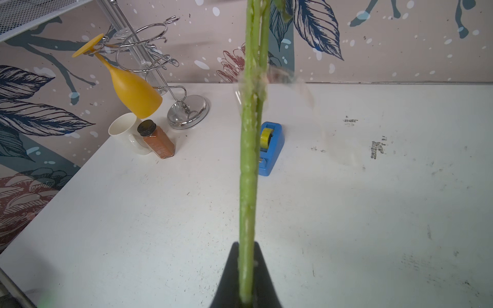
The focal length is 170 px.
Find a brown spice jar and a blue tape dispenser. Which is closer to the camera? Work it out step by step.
Brown spice jar: pixel (156, 139), depth ≈ 44.5 cm
Blue tape dispenser: pixel (271, 130), depth ≈ 39.3 cm
Compare the depths: 39.3 < 44.5
Closer: blue tape dispenser
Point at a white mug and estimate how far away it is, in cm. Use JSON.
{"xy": [136, 145], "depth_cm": 47.1}
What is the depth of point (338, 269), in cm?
27.3
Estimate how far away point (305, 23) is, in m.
0.482
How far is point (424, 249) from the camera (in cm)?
26.4
